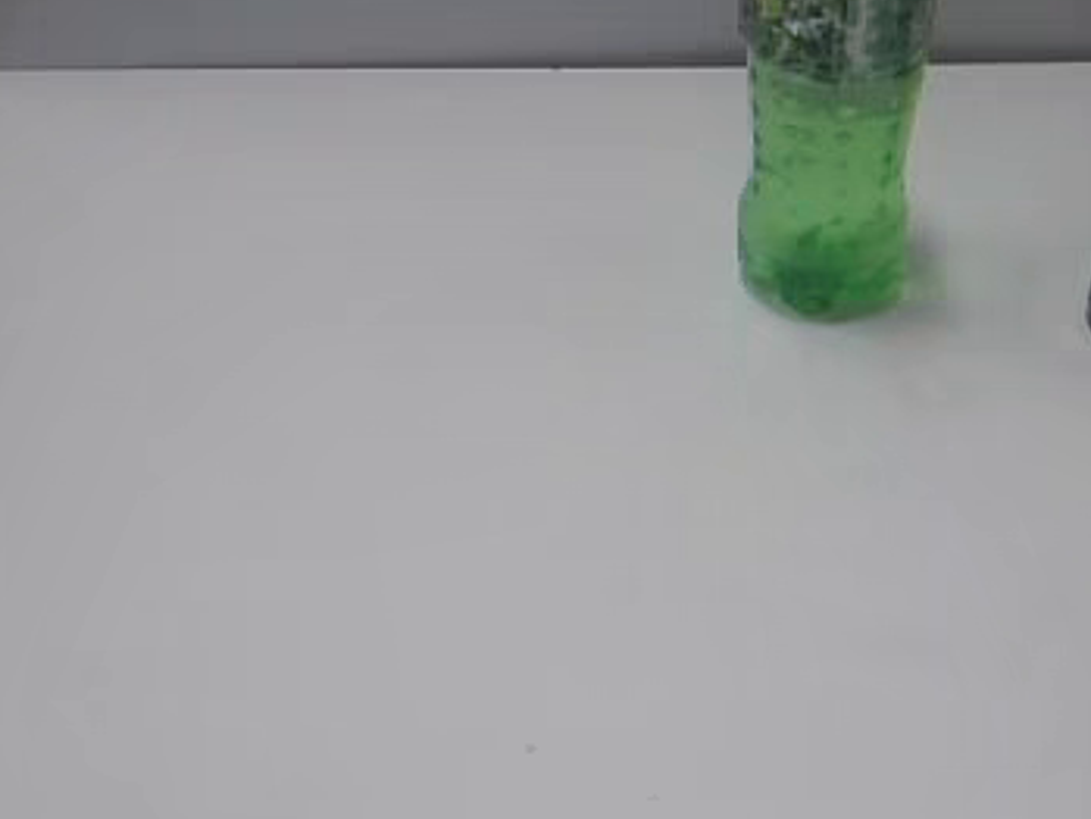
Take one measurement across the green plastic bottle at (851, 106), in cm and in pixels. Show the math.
Physical span ≈ 5.0 cm
Edges: (755, 97), (914, 113)
Apparent span = sqrt((914 - 755)^2 + (113 - 97)^2) = 160 px
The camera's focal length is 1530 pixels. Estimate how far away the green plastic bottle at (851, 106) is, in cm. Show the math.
Distance = focal length * physical span / apparent span = 1530 * 5.0 / 160 = 47.8 cm
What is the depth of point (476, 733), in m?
0.392
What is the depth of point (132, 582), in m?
0.425
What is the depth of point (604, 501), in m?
0.456
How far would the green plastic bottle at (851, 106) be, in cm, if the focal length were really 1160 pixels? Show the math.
Distance = focal length * physical span / apparent span = 1160 * 5.0 / 160 = 36.2 cm
